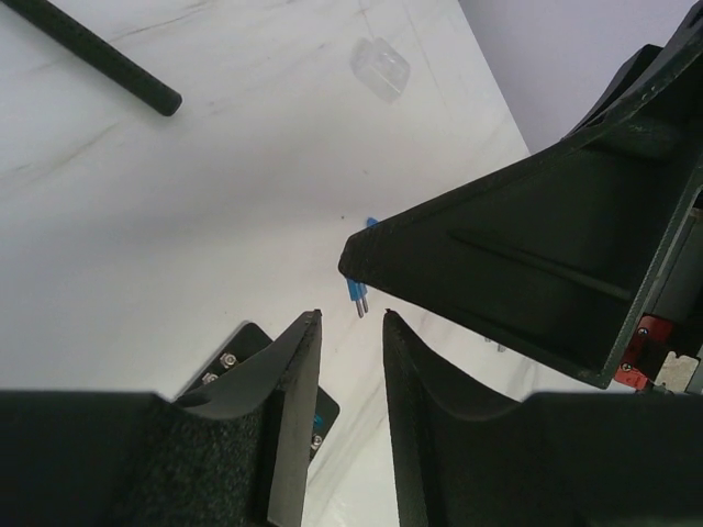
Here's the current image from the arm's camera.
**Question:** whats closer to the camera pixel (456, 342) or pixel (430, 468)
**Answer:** Pixel (430, 468).

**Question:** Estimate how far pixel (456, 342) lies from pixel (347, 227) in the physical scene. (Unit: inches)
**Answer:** 6 in.

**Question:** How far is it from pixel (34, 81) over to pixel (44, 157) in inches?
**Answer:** 2 in.

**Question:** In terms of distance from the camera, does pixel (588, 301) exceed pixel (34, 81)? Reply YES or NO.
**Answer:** NO.

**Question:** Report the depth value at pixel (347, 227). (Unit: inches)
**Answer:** 14 in.

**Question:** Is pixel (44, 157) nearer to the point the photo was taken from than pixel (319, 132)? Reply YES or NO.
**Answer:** YES.

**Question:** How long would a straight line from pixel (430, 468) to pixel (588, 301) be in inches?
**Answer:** 3 in.

